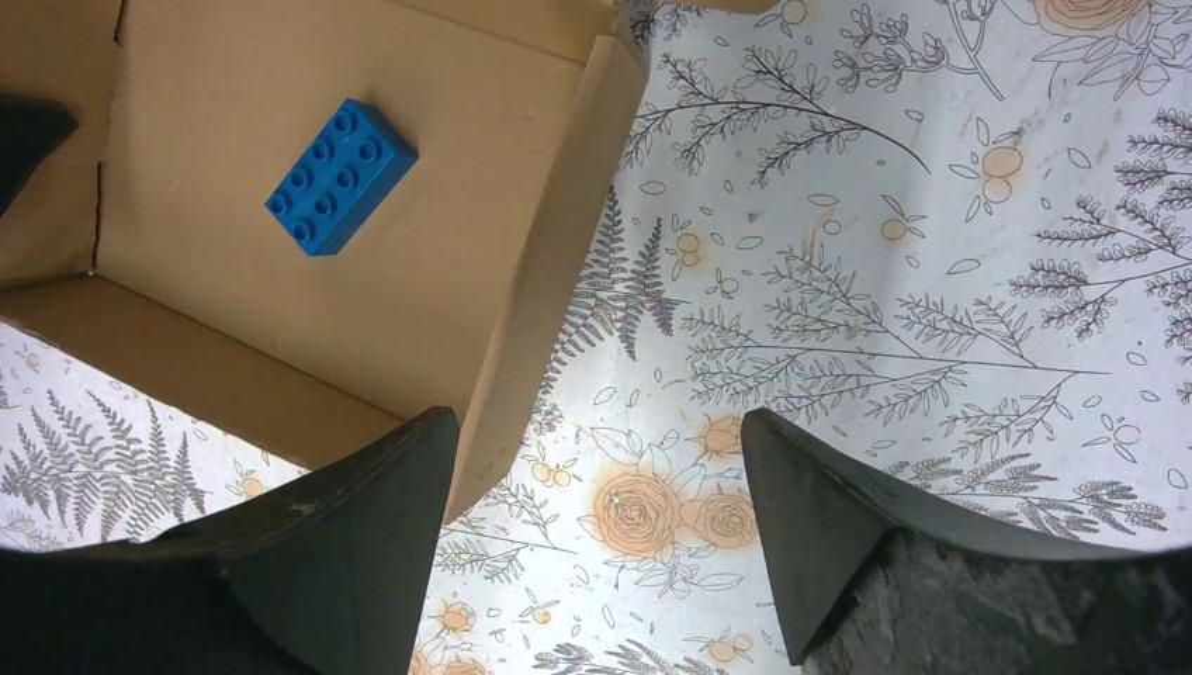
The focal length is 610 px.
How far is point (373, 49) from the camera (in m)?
0.266
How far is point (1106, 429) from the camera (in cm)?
22.9
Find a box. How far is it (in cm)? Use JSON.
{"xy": [300, 348], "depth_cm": 30.5}
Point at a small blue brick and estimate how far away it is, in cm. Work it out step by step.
Location: (357, 158)
Edges: (291, 234), (387, 122)
Apparent size = √((387 − 291)² + (234 − 122)²) = 148 px
Actual size ≈ 6.6 cm
Distance from the camera = focal length × actual size / apparent size = 610 × 6.6 / 148 = 27.2 cm
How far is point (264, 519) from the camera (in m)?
0.077
